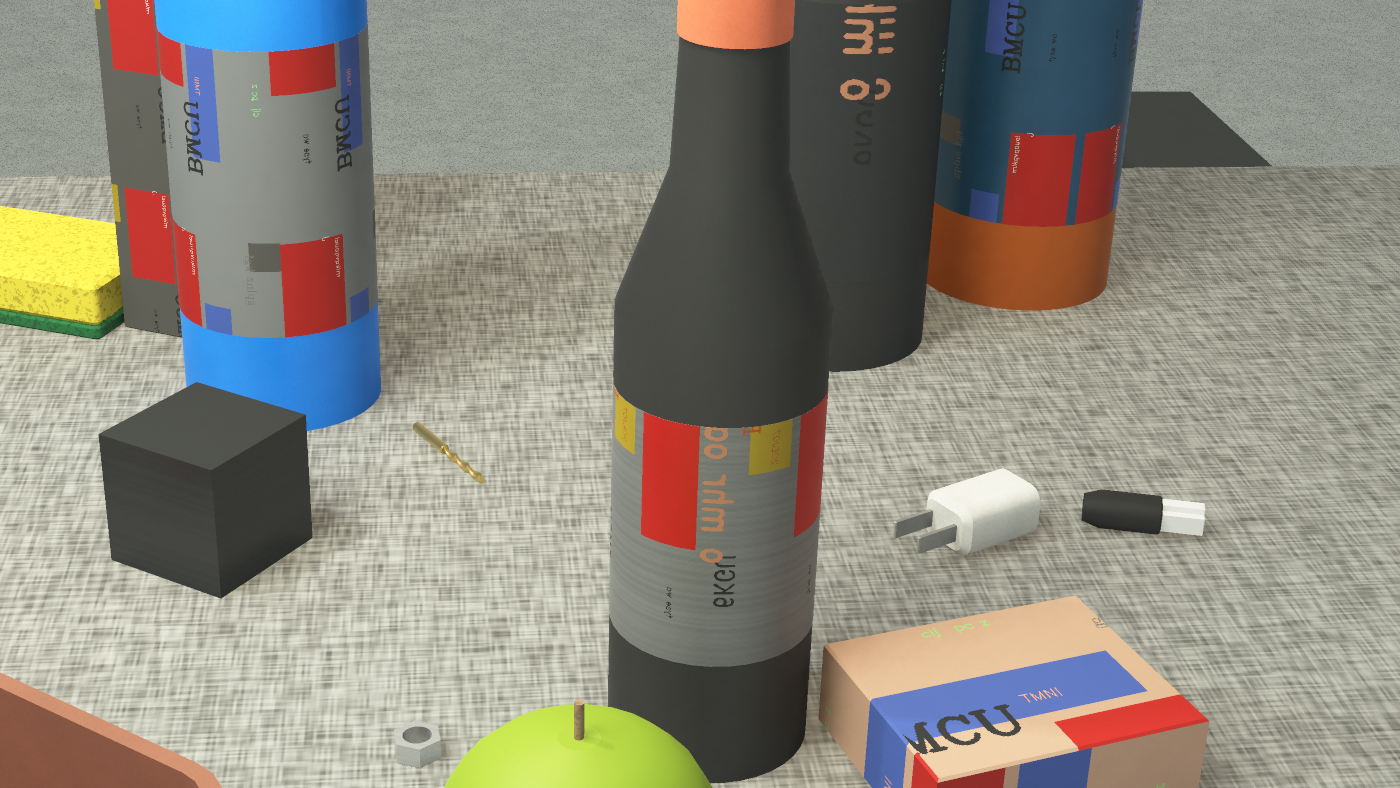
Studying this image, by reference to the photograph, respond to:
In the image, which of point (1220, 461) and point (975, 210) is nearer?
point (1220, 461)

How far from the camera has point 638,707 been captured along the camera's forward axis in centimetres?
59.6

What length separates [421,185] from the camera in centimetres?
104.2

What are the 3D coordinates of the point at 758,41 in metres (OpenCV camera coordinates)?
(0.015, -0.089, 0.519)

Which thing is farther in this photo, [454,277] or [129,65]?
[454,277]

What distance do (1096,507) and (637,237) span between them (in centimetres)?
32.4

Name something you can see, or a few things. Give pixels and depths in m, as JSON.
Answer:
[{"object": "charger", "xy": [975, 514], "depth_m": 0.713}, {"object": "nut", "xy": [417, 744], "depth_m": 0.598}]

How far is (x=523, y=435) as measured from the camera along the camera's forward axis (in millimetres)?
794

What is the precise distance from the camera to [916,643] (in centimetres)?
61.7

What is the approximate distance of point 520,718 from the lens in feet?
1.689

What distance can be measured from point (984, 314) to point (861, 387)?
0.328 ft

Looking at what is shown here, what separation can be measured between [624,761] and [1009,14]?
1.551 ft

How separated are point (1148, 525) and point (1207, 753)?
0.430ft

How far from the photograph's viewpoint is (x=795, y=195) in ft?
1.797

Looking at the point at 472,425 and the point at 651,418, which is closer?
the point at 651,418

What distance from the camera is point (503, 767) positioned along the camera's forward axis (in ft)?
1.621

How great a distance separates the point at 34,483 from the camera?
0.747 metres

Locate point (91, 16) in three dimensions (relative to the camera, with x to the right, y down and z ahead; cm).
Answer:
(-139.1, -86.3, 471.7)
